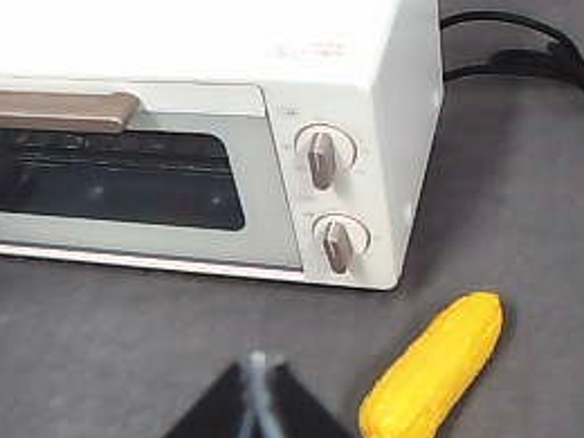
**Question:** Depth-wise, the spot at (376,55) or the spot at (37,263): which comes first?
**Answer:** spot at (376,55)

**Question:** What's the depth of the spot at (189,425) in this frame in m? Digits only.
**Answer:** 0.107

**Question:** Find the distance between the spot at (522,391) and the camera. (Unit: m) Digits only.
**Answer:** 0.636

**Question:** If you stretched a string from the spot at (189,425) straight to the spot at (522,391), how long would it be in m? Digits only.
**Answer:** 0.558

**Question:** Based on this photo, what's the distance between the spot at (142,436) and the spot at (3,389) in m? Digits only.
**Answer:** 0.113

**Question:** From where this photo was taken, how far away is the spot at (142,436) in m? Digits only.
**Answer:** 0.653

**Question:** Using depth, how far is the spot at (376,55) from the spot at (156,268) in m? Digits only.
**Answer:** 0.270

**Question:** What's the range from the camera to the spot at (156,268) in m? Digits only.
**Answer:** 0.753

